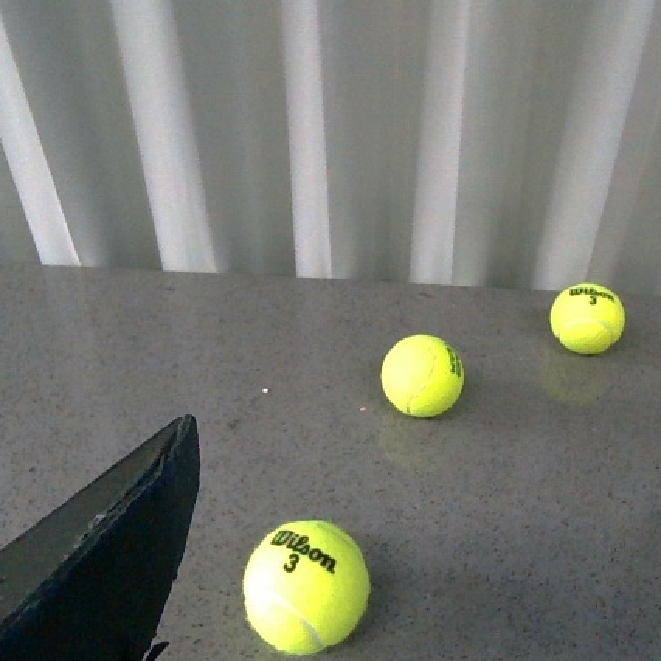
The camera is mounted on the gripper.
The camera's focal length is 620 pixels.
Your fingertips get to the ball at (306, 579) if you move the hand 5.2 cm left, 20.5 cm down and 12.7 cm forward.
